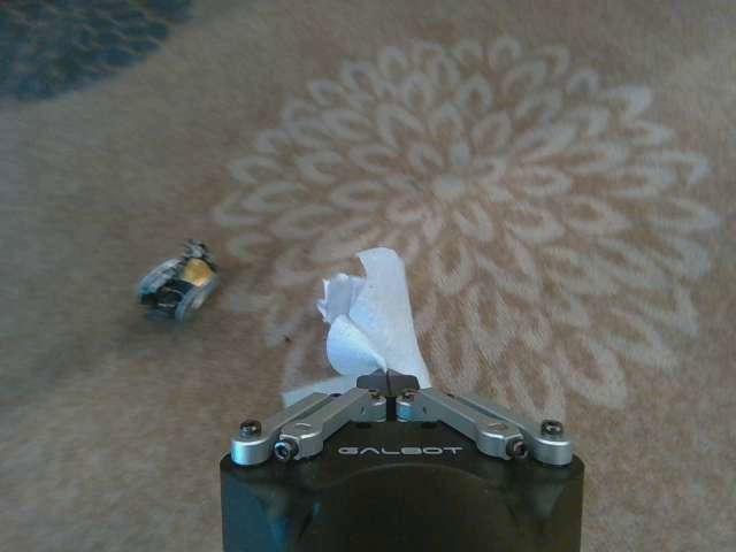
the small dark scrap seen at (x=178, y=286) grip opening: 65 millimeters
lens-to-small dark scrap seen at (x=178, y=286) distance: 352 millimeters
